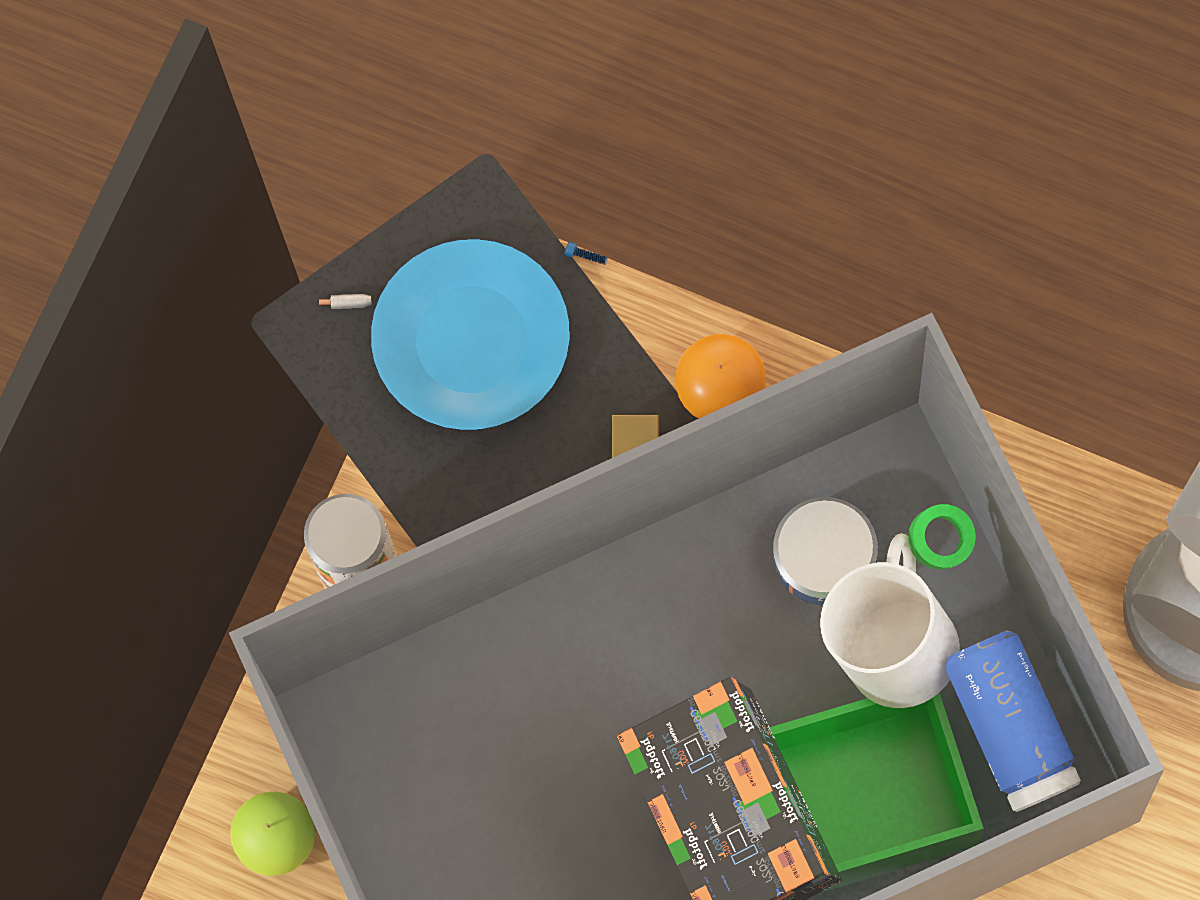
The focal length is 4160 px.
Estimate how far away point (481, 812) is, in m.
3.374
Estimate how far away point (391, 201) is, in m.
4.476
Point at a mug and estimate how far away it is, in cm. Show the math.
Pixel: (889, 631)
Edge pixels: (855, 569), (923, 701)
Apparent span = √((923 − 855)² + (701 − 569)²) = 148 px
True span ≈ 11.8 cm
Depth = focal length × true span / apparent span = 4160 × 11.8 / 148 = 331.7 cm
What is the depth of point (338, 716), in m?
3.400
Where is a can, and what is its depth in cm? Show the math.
Pixel: (346, 538)
Edge pixels: (308, 551), (382, 517)
Apparent span = √((382 − 308)² + (551 − 517)²) = 81 px
True span ≈ 6.4 cm
Depth = focal length × true span / apparent span = 4160 × 6.4 / 81 = 328.7 cm
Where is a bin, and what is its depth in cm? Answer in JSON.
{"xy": [882, 785], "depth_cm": 336.4}
